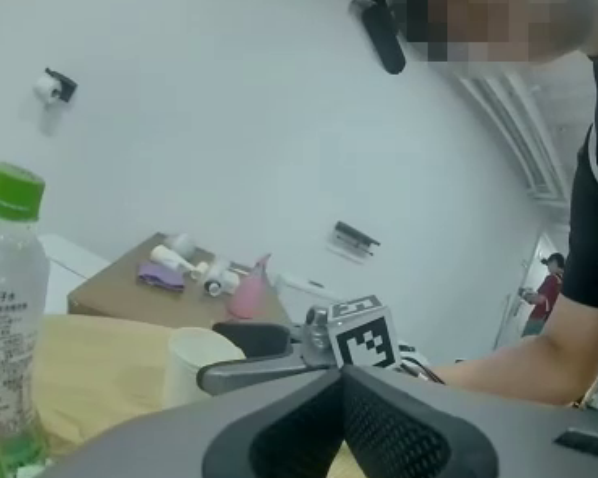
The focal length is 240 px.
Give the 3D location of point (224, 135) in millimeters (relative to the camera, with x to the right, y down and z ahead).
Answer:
(-362, -488, 1121)

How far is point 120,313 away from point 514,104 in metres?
2.43

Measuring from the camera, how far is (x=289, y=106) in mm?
1181

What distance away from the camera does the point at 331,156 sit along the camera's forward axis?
1.29 metres

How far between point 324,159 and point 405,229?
72.2 centimetres

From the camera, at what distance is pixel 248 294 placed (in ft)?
2.29

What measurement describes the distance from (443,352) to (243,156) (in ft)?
7.53

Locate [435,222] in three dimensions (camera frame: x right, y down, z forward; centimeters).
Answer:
(98.2, -12.4, 160.0)

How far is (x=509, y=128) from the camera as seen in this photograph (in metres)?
1.54

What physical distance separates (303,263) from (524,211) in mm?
2611

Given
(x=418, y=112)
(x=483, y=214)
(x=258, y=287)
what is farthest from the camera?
(x=483, y=214)

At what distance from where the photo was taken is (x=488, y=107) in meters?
1.43

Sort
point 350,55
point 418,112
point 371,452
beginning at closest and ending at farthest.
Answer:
point 371,452 → point 350,55 → point 418,112

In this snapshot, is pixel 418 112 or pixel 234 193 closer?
pixel 234 193

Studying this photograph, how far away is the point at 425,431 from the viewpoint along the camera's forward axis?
0.06m

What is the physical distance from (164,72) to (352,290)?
154.8 centimetres

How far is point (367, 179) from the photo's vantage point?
54.29 inches

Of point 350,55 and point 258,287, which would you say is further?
point 350,55

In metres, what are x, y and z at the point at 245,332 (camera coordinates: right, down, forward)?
(-0.063, 0.107, 0.272)

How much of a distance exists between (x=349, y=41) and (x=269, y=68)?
1.733 ft

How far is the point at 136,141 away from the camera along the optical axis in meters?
1.01

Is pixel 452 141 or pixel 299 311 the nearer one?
pixel 299 311

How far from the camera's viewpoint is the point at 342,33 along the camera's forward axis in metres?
1.18
